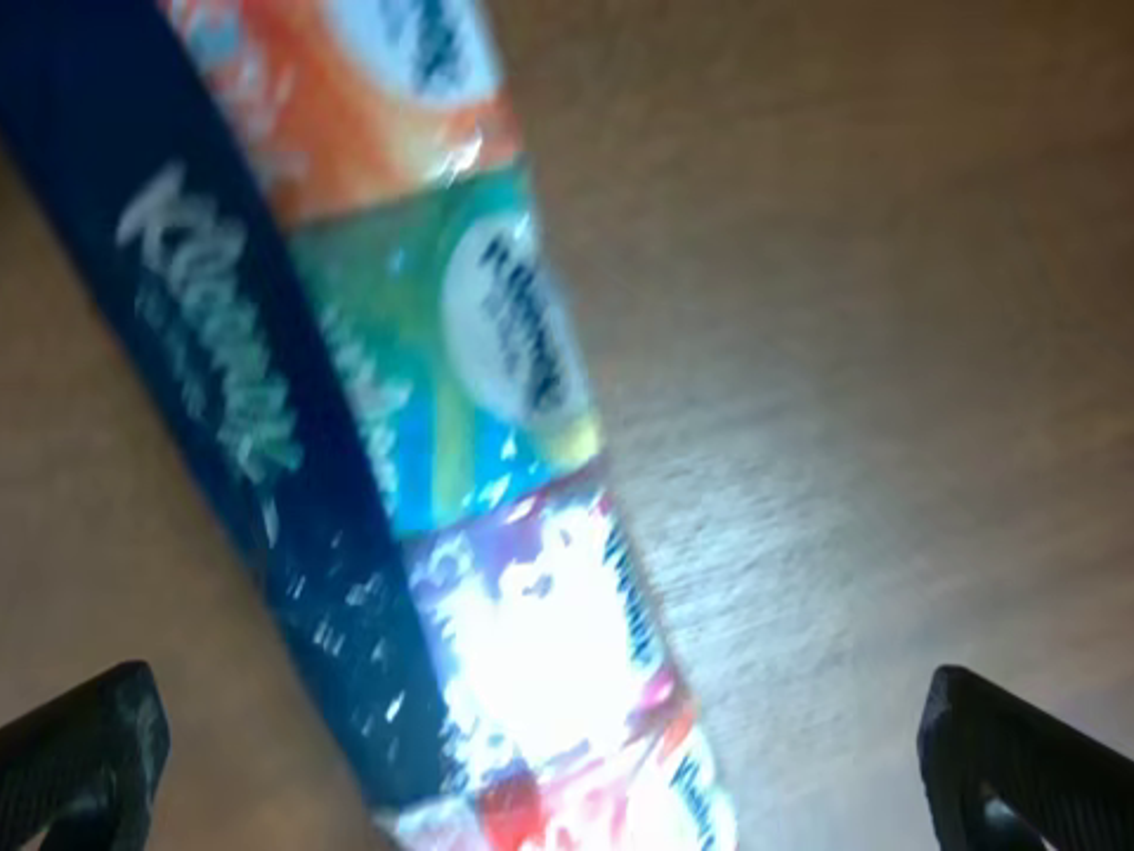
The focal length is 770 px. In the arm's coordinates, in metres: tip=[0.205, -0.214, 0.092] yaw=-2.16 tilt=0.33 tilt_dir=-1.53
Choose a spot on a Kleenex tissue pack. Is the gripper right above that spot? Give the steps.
Kleenex tissue pack: at (424, 473)
Where the gripper would land: (481, 574)
Gap right in the image ≈ -0.009 m
Gap up in the image ≈ 0.019 m
Image right, in the arm's axes = (cos(yaw), sin(yaw)) = (cos(-2.16), sin(-2.16)) = (-0.556, -0.831)
Image up, in the arm's axes = (-sin(yaw), cos(yaw)) = (0.831, -0.556)
Move = gap right * image right + gap up * image up = -0.009 * (-0.556, -0.831) + 0.019 * (0.831, -0.556) = (0.021, -0.003) m
Target = tip + move = (0.205, -0.214) + (0.021, -0.003) = (0.226, -0.217) m
Distance to move = sqrt(0.021^2 + (-0.003)^2) = 0.021 m
Lined up (within 0.02 m)? 0.021 >= 0.02, so no
